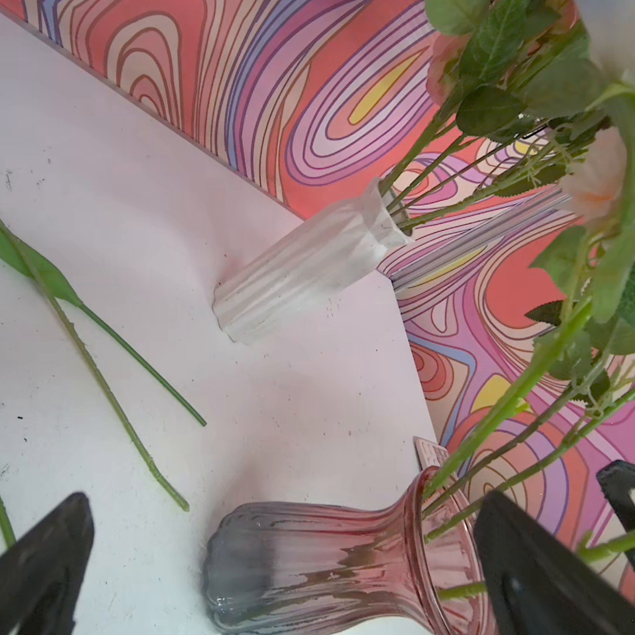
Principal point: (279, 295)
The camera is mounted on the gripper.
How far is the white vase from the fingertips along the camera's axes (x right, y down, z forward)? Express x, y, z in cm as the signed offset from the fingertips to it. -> (4.9, -9.1, 29.1)
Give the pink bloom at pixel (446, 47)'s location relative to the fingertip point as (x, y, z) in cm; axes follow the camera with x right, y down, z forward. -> (13.0, -23.4, 21.9)
